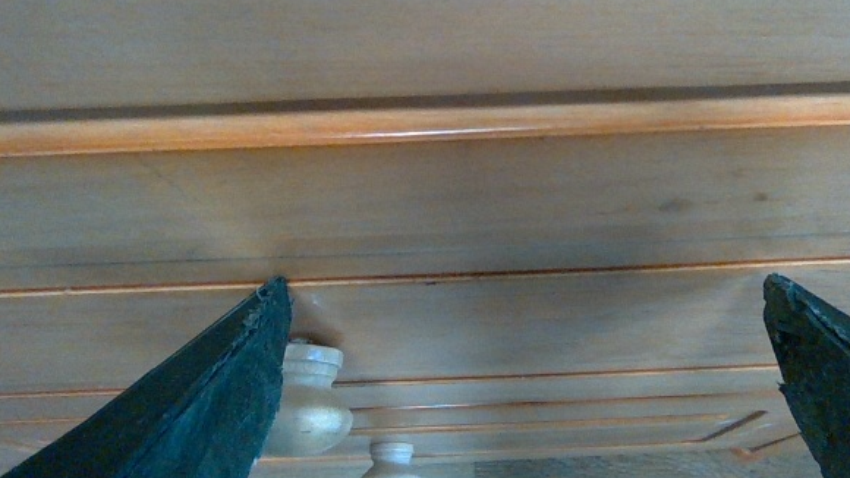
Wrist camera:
In the left-right direction, the knob at (304,398) is displaced from the claw by 40 mm left.
The knob at (304,398) lies at roughly 112 mm from the camera.
